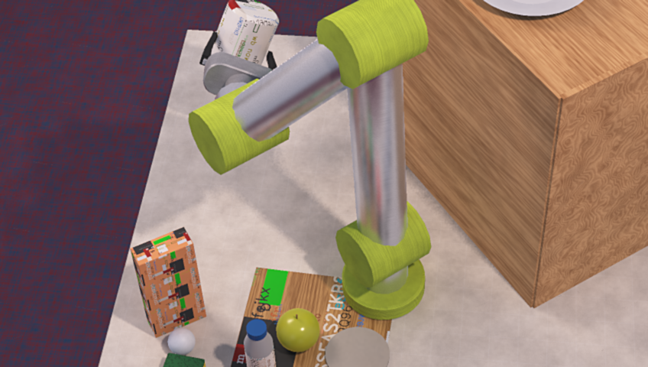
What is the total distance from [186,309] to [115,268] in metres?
1.289

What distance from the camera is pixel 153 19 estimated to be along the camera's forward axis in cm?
398.8

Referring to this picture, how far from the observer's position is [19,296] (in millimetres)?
3358

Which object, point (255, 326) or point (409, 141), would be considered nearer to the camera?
point (255, 326)

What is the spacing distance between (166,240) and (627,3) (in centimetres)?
75.7

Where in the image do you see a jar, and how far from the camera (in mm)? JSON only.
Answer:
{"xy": [246, 30], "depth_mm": 2204}

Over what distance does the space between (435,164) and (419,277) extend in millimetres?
205

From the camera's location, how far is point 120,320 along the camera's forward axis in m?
2.190

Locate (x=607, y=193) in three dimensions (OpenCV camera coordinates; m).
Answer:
(0.426, 0.014, 2.049)

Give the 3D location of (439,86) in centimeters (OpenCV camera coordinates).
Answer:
(17.9, -15.1, 212.4)

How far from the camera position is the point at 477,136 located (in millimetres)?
2080

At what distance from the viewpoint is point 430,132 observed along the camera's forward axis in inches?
87.74

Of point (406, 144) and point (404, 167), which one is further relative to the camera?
point (406, 144)

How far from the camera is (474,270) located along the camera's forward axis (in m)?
2.229

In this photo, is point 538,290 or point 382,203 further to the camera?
point 538,290

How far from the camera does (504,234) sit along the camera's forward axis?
2144 millimetres

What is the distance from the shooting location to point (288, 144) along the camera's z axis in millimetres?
2423

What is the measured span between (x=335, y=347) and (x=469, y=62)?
49.7 centimetres

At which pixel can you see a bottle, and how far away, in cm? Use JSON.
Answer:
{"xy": [258, 345], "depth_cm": 202.4}
